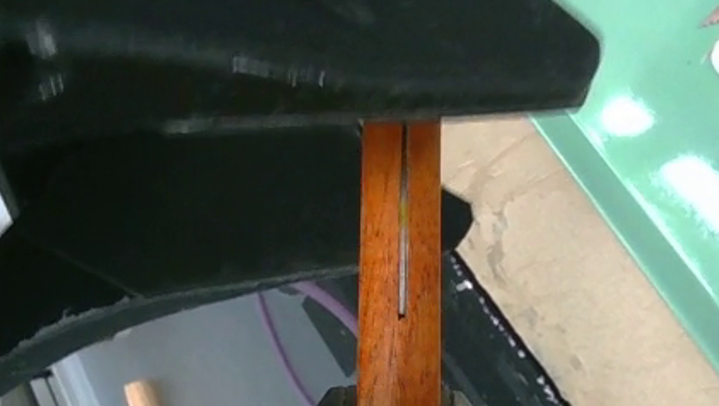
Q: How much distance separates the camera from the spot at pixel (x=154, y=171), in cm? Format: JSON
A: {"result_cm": 15.4}
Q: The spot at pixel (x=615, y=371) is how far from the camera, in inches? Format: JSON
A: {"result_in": 13.9}
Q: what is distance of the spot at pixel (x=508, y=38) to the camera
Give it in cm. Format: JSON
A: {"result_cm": 10.9}
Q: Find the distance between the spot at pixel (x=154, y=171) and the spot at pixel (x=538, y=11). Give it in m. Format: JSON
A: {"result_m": 0.083}
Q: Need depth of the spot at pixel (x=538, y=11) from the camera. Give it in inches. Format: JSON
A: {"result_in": 4.4}
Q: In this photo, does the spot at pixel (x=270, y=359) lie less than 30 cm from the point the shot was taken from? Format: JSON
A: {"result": false}
